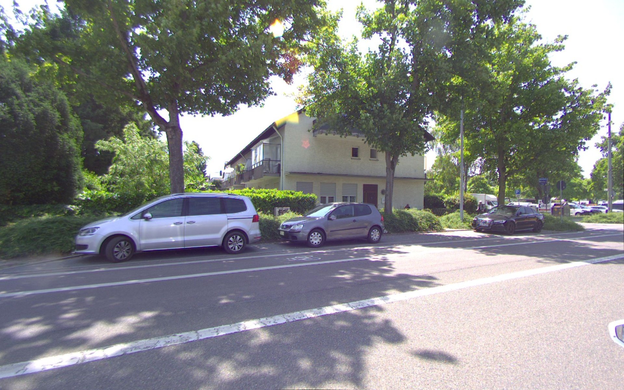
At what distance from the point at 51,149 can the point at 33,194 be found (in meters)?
1.79

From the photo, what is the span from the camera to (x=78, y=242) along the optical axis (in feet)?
25.3

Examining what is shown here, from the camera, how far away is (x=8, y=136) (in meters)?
12.5

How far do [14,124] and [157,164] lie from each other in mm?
4905

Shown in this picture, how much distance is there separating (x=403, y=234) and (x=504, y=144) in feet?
39.5

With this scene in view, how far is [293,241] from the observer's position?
450 inches

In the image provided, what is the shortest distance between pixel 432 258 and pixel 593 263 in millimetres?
3631

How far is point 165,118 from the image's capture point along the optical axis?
11.4 meters

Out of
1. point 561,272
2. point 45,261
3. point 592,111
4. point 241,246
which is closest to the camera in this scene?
point 561,272

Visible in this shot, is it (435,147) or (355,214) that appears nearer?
(355,214)

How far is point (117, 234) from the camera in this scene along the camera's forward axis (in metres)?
7.92

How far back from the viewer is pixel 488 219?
651 inches

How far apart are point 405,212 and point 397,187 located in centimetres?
955

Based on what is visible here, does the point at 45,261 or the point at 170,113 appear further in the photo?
the point at 170,113

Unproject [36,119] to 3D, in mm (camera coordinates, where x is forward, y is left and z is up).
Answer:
(11848, 10282, 2768)

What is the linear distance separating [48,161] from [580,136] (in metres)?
29.7

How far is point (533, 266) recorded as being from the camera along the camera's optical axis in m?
6.99

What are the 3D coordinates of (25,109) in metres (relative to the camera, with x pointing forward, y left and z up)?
(11.53, 10.39, 3.05)

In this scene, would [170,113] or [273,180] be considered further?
[273,180]

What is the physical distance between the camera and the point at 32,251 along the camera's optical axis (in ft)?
27.8

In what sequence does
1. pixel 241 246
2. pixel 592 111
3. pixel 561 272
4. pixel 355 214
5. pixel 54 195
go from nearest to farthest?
pixel 561 272
pixel 241 246
pixel 355 214
pixel 54 195
pixel 592 111

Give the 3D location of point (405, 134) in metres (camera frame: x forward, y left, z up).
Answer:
(16.03, -4.57, 3.05)

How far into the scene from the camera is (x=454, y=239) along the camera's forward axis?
12742mm
